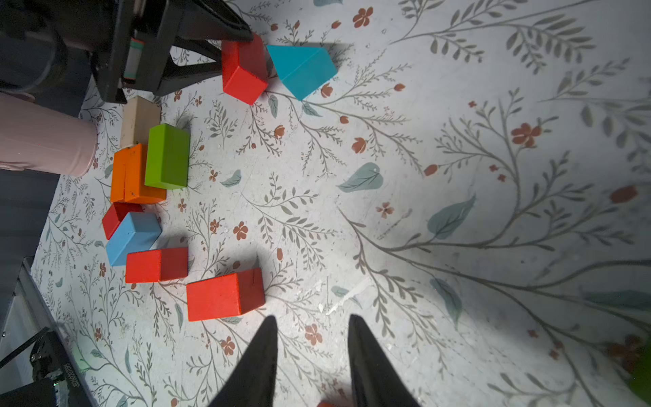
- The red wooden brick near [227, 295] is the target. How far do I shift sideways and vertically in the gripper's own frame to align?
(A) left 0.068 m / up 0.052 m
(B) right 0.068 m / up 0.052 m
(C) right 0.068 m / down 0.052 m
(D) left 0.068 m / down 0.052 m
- (D)
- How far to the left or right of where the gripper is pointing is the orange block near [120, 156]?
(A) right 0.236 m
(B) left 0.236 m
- (B)
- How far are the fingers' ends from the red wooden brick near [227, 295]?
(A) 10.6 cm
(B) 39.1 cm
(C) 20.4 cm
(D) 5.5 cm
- (A)
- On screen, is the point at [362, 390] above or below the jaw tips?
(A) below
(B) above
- (A)
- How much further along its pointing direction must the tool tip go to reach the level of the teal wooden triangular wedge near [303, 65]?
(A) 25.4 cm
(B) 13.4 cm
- (B)
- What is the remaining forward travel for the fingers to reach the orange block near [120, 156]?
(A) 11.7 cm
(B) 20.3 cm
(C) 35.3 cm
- (B)
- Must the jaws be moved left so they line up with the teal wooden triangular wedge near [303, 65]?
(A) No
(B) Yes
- (B)
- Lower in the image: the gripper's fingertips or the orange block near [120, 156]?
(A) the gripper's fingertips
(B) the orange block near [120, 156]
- (A)
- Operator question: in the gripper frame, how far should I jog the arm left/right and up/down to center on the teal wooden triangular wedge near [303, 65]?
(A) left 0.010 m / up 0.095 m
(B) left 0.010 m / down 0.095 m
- (A)
